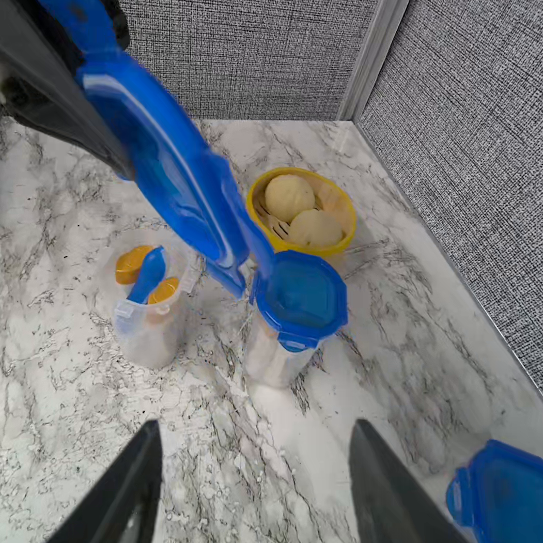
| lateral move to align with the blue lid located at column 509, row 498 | 17.7 cm right. |
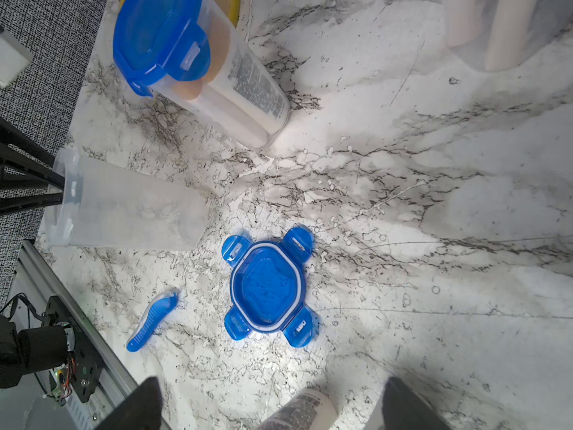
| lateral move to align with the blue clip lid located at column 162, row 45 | 7.4 cm left. |
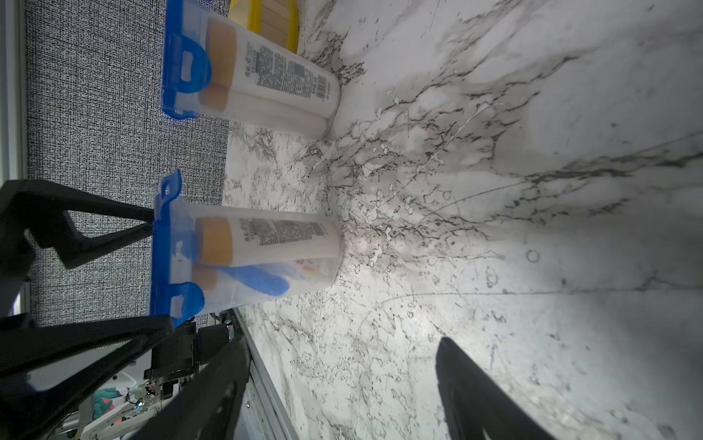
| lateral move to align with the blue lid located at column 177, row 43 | 11.2 cm left. |
